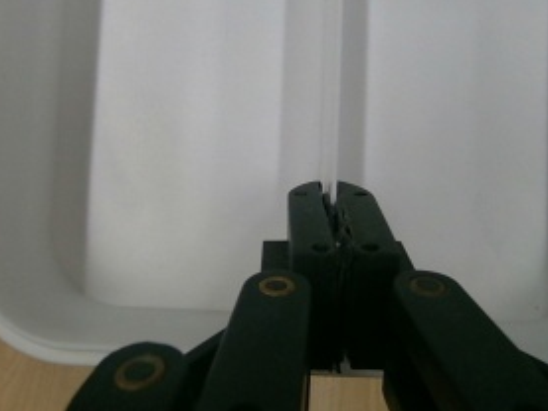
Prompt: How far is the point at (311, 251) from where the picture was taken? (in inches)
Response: 3.2 in.

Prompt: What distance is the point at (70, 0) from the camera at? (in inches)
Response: 6.5 in.

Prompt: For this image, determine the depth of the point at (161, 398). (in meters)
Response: 0.054 m.

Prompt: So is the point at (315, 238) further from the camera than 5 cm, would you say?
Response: Yes.

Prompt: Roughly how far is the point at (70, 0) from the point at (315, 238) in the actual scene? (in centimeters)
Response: 14.7 cm.

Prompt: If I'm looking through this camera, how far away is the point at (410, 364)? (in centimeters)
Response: 7.0 cm.

